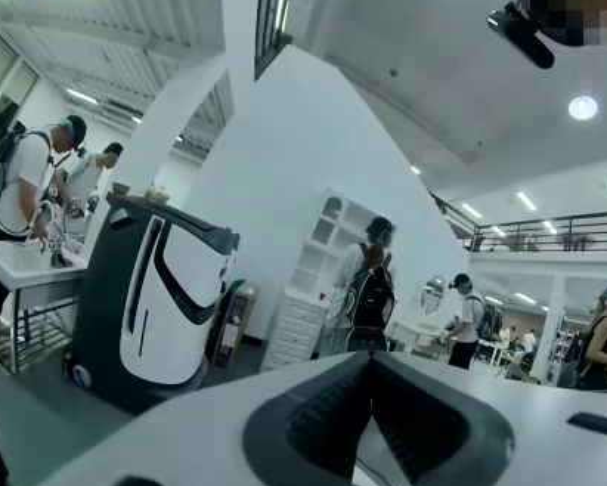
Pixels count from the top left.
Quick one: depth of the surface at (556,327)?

The image puts the surface at (556,327) at a depth of 2.02 m.

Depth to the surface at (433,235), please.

The depth of the surface at (433,235) is 2.69 m.

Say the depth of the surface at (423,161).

The image puts the surface at (423,161) at a depth of 6.51 m.

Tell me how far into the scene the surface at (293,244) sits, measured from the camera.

The surface at (293,244) lies at roughly 2.38 m from the camera.

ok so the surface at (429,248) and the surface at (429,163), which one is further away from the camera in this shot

Between the surface at (429,248) and the surface at (429,163), the greater distance from the camera belongs to the surface at (429,163).

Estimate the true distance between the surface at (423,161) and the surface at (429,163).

The vector from the surface at (423,161) to the surface at (429,163) has a length of 0.21 m.

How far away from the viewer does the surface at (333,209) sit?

The estimated depth of the surface at (333,209) from the camera is 2.30 m.

